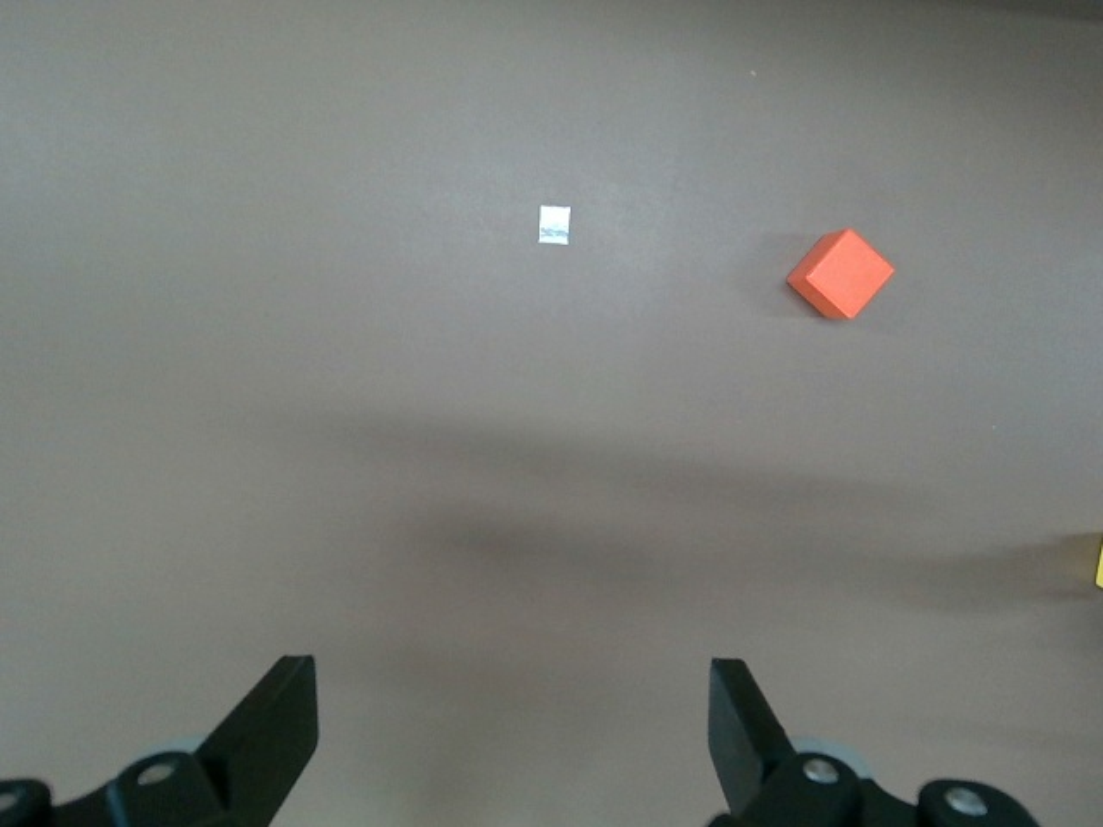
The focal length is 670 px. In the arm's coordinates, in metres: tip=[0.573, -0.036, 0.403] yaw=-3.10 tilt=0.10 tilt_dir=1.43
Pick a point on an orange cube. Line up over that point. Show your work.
Orange cube: at (840, 274)
Going straight down, the gripper lands at: (553, 402)
Offset right in the picture: about 0.220 m
Offset up in the picture: about 0.100 m
Picture right, in the arm's axes = (cos(yaw), sin(yaw)) = (cos(-3.10), sin(-3.10)) = (-0.999, -0.042)
Picture up, in the arm's axes = (-sin(yaw), cos(yaw)) = (0.042, -0.999)
Move = offset right * picture right + offset up * picture up = 0.220 * (-0.999, -0.042) + 0.100 * (0.042, -0.999) = (-0.216, -0.109) m
Goal = tip + move = (0.573, -0.036) + (-0.216, -0.109) = (0.357, -0.145) m
Distance to move = sqrt((-0.216)^2 + (-0.109)^2) = 0.242 m
Lined up already (within 0.02 m)? 0.242 >= 0.02, so no
